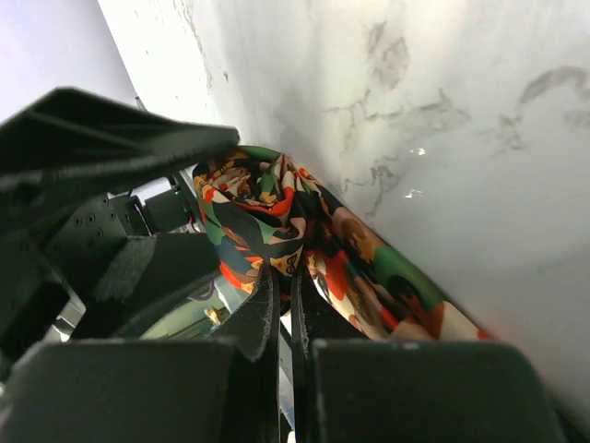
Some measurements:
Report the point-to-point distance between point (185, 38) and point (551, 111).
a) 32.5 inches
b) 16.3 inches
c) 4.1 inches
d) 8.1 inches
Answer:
d
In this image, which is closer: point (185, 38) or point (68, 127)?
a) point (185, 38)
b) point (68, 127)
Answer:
b
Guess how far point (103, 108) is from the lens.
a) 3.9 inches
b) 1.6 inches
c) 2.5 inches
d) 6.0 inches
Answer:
d
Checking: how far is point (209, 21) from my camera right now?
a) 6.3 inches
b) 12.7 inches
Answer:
a
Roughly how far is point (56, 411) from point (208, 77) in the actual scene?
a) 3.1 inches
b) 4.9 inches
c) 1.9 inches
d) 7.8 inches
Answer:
d
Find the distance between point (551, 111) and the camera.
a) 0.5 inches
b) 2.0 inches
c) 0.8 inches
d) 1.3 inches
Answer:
b
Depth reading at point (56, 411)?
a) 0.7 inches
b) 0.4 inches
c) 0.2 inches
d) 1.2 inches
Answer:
d
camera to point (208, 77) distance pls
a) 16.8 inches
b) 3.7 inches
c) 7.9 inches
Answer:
c
